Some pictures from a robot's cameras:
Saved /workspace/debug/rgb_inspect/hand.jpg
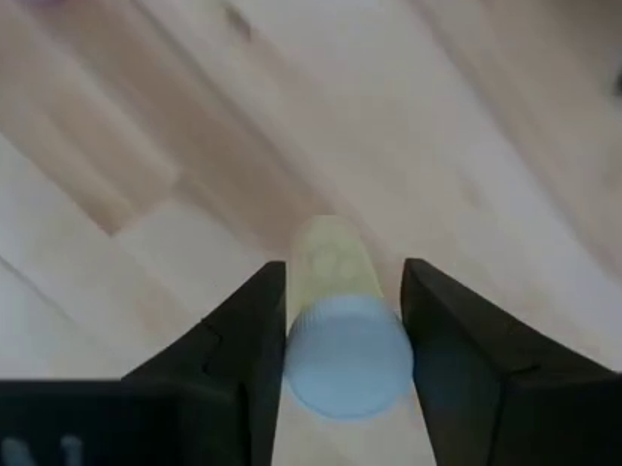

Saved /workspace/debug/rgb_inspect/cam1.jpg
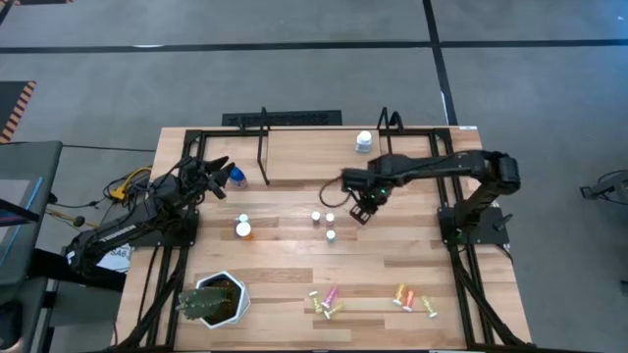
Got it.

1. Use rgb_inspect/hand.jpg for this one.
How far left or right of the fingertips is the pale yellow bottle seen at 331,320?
0.4 cm to the left.
